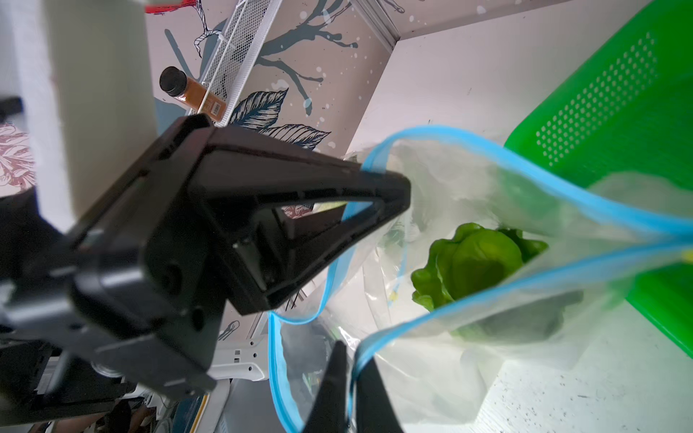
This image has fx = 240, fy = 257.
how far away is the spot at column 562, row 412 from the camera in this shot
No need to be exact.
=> The spot at column 562, row 412 sits about 11 inches away.
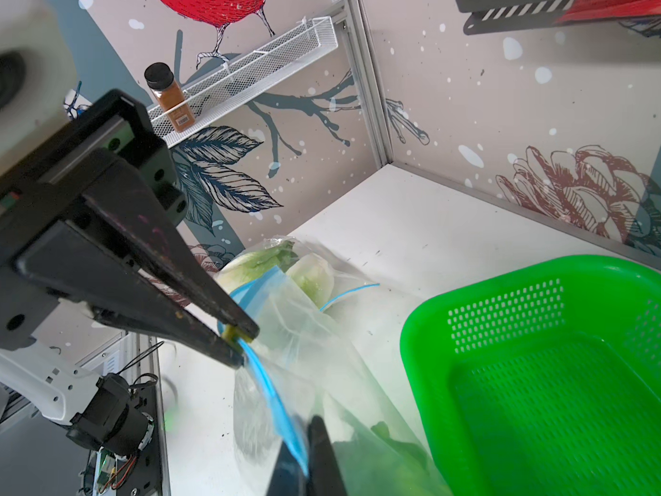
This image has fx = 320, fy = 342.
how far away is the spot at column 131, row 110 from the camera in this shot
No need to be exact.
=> The spot at column 131, row 110 sits about 5 inches away.
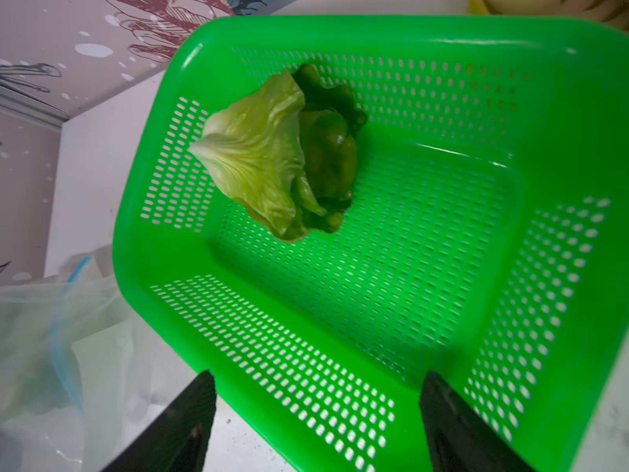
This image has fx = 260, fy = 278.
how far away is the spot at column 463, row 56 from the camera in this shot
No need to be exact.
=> The spot at column 463, row 56 sits about 6 inches away.
